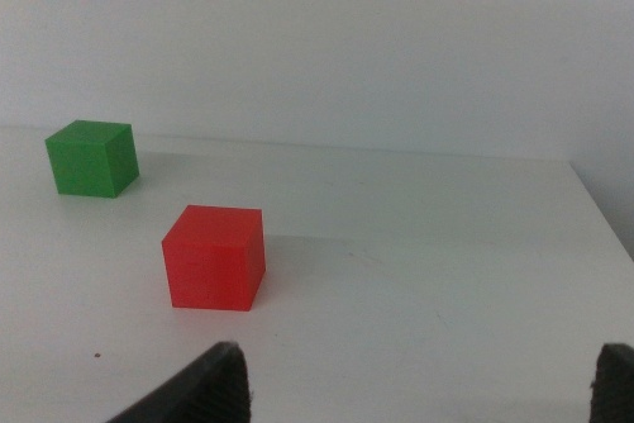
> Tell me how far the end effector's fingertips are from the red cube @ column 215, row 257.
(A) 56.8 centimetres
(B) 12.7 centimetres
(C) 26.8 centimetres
(C)
